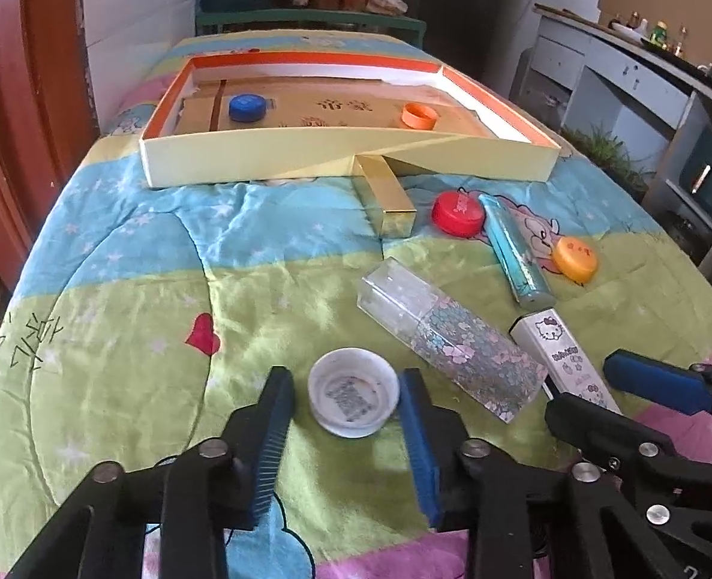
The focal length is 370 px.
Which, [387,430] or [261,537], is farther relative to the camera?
[387,430]

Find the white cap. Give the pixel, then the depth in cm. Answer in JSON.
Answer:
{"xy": [354, 391], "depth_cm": 11.8}

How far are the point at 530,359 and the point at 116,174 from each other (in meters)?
0.260

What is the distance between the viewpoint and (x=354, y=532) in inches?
3.72

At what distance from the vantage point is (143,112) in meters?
0.277

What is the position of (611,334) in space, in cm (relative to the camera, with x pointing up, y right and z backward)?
(-2.5, 13.7, -16.3)

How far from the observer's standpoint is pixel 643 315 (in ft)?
0.583

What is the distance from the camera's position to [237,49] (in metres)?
0.484

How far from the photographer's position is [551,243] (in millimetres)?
212

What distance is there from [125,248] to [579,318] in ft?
0.774

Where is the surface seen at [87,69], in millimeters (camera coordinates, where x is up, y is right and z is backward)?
(208, -254, -234)

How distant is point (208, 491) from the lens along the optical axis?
64 mm

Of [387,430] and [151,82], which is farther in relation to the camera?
[151,82]

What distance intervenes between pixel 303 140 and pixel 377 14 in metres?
1.256

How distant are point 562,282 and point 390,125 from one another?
188 mm

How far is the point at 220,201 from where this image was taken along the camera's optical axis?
19.0 centimetres

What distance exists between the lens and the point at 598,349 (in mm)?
155

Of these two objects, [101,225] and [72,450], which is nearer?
[72,450]
